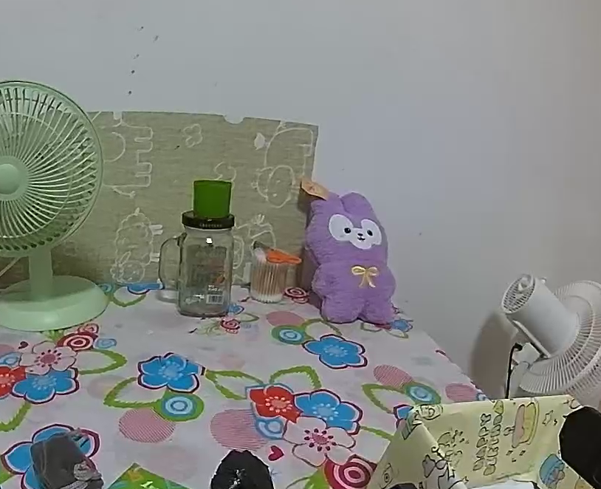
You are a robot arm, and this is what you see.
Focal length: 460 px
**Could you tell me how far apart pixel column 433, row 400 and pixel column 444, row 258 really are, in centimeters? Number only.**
43.5

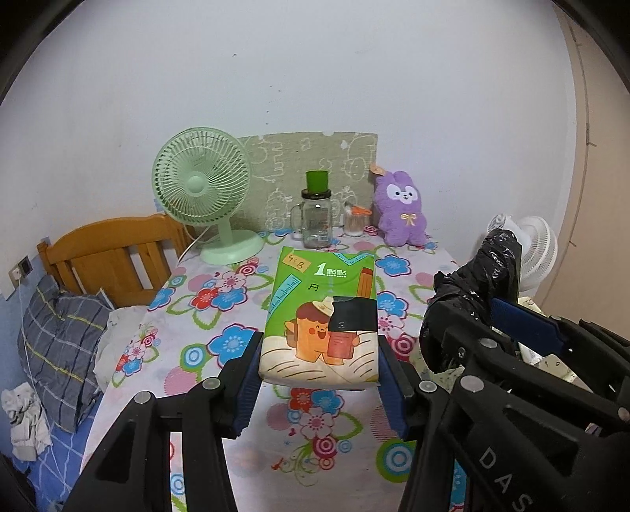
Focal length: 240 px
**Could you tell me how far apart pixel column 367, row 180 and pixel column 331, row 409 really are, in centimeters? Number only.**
60.5

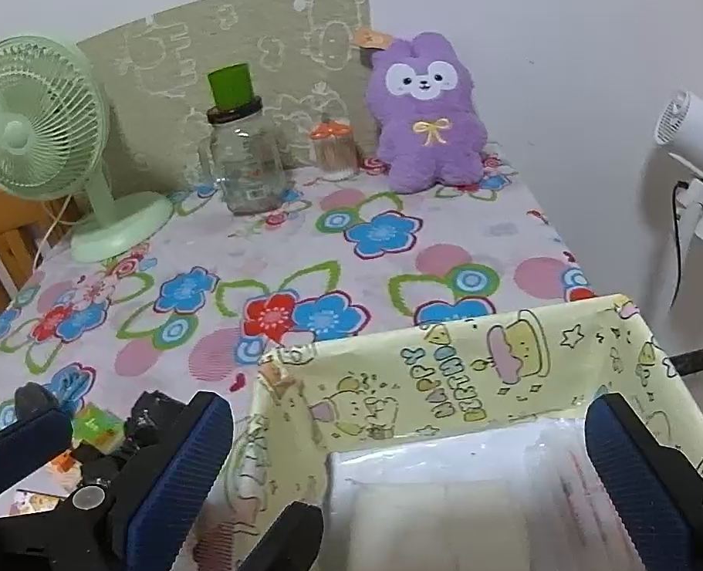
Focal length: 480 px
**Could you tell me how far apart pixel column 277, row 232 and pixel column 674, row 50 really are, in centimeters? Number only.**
68.0

